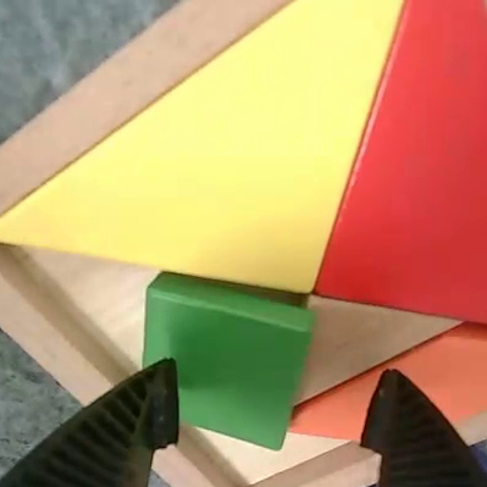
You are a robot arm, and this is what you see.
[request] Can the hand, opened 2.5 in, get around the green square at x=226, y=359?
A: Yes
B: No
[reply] A
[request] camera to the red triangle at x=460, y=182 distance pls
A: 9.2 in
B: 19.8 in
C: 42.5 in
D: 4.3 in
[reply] D
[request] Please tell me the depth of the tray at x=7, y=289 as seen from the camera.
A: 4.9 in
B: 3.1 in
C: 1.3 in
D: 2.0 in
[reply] A
